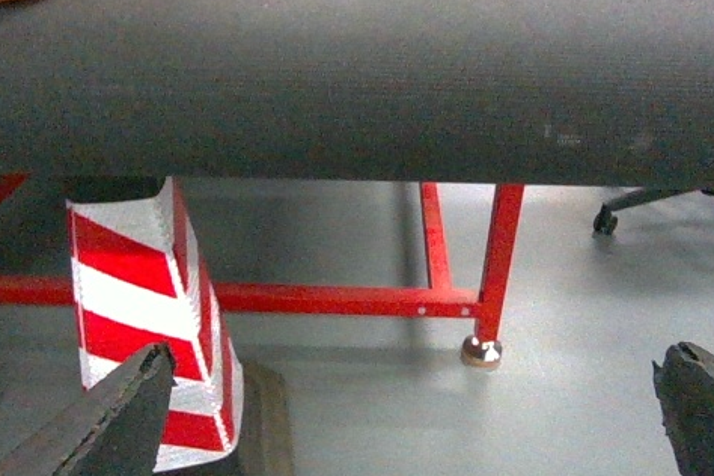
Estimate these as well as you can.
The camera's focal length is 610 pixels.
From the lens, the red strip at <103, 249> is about 73.6 cm away.
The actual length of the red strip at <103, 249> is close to 13.0 cm.
